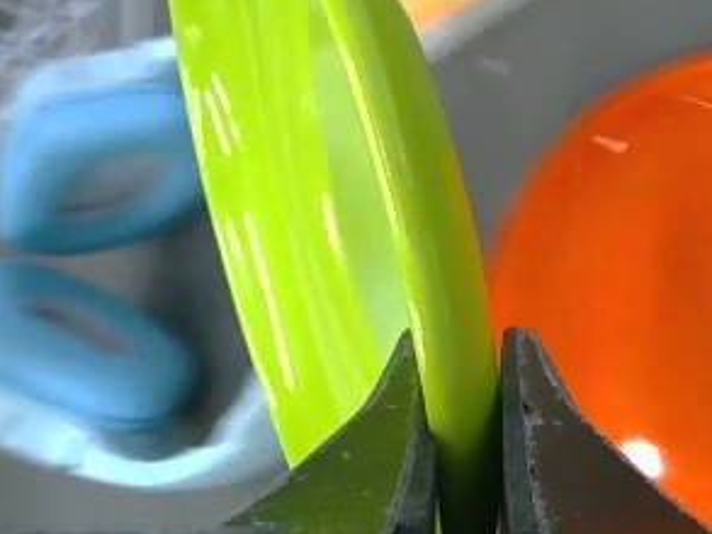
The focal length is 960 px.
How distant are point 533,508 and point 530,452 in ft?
0.043

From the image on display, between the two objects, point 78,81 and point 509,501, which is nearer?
point 509,501

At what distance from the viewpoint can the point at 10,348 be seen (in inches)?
14.93

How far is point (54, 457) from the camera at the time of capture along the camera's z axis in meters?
0.381

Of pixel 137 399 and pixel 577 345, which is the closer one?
pixel 577 345

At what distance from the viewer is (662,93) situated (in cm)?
25.9

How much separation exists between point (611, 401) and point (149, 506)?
0.245 meters

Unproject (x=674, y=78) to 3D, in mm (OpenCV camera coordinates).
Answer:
(89, -53, 255)

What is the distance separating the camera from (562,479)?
0.285 feet

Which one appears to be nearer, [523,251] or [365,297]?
[365,297]

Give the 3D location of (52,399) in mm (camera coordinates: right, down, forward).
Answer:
(-110, 48, 375)

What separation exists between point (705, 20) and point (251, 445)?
0.692ft

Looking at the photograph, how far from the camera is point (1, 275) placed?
0.428 metres

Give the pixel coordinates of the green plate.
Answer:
[273,115]

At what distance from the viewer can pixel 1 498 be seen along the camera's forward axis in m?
0.541

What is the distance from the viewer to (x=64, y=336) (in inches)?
16.06

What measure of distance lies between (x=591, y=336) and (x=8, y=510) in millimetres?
371

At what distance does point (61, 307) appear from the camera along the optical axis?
1.422 ft
